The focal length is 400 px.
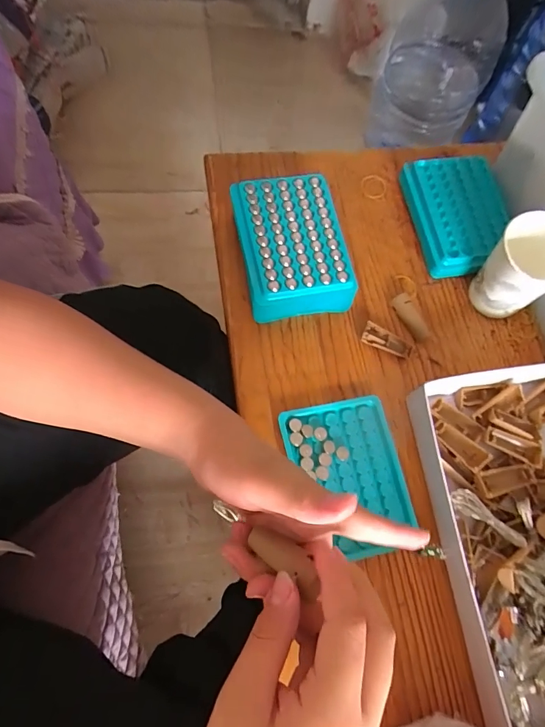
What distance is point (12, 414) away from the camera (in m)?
0.286

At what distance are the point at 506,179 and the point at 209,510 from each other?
73.2 centimetres

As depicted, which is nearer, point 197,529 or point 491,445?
point 491,445

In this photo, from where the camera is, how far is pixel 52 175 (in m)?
0.689

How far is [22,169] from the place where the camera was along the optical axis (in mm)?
574

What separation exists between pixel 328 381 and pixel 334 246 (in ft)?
0.403

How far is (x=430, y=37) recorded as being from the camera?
1.103m

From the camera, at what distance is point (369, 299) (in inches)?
15.94

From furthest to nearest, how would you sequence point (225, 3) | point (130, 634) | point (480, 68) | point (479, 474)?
point (225, 3)
point (480, 68)
point (130, 634)
point (479, 474)

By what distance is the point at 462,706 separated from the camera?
0.901ft

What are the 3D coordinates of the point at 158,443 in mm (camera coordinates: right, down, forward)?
(-74, 53, 253)

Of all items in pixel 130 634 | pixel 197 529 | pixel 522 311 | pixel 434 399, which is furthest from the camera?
pixel 197 529

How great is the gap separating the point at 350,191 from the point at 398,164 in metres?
0.078

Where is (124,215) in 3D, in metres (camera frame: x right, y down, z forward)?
(-0.367, -0.356, 1.022)

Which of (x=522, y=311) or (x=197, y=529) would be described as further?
(x=197, y=529)

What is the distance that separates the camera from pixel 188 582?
2.442 ft

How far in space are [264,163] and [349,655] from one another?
464 millimetres

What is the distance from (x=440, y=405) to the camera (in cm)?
36.3

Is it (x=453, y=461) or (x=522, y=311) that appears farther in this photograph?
(x=522, y=311)

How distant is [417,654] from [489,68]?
1.231 m

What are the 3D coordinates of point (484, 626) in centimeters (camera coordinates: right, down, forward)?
(16.2, 20.2, 28.7)

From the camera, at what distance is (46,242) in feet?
1.717

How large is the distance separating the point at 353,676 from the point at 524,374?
31.1cm
